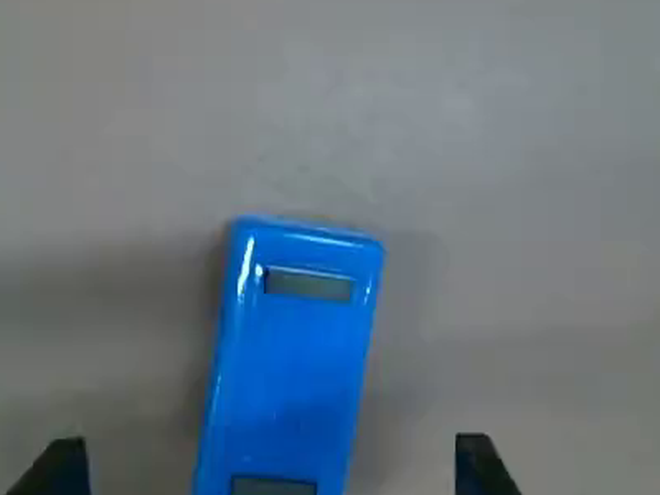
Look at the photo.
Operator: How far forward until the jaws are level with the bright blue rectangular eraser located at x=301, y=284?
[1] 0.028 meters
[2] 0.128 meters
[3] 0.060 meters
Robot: [3]
